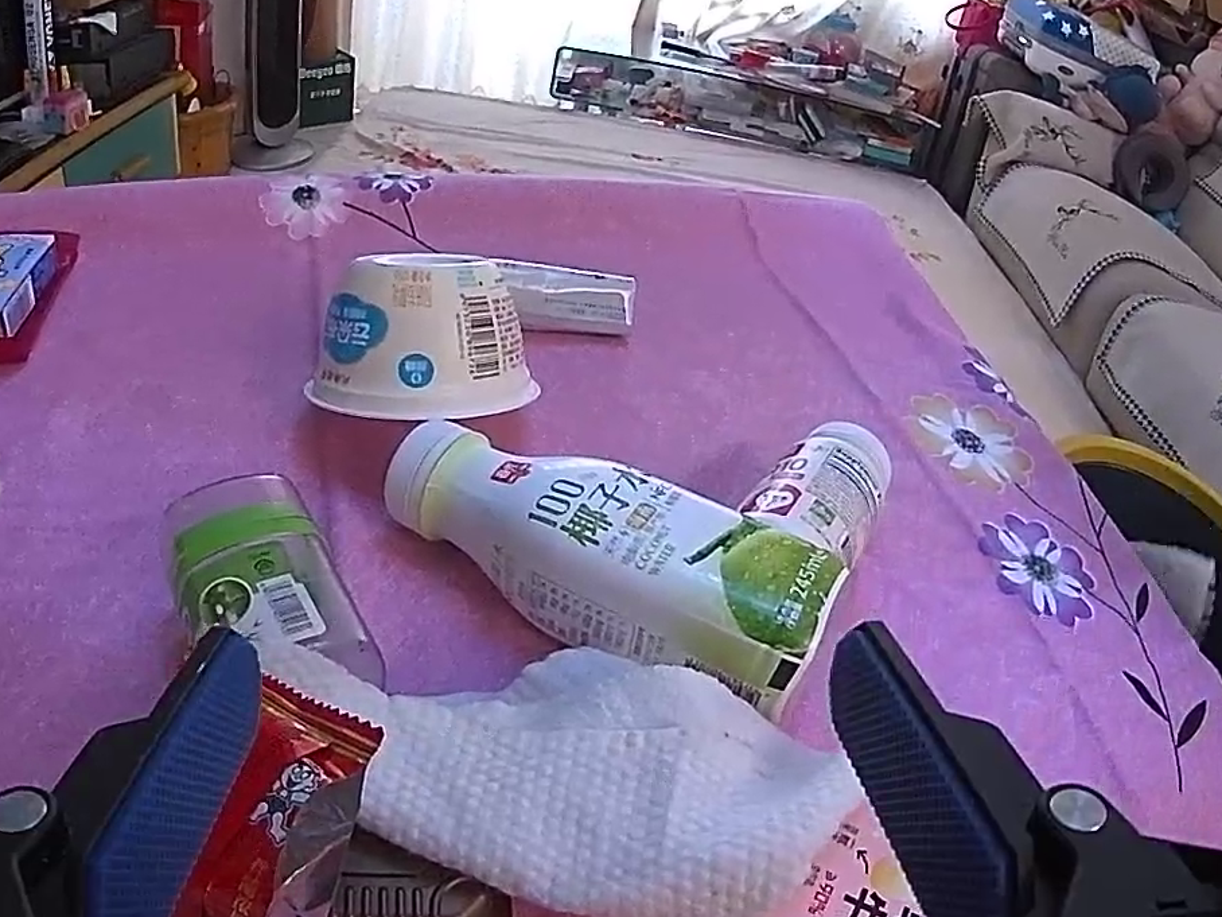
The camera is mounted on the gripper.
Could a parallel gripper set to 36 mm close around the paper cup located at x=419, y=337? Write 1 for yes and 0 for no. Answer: 0
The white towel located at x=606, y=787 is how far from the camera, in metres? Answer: Roughly 0.177 m from the viewpoint.
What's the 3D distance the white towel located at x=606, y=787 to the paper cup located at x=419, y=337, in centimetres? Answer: Just about 16.9 cm.
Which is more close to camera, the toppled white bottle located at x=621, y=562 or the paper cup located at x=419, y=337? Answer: The toppled white bottle.
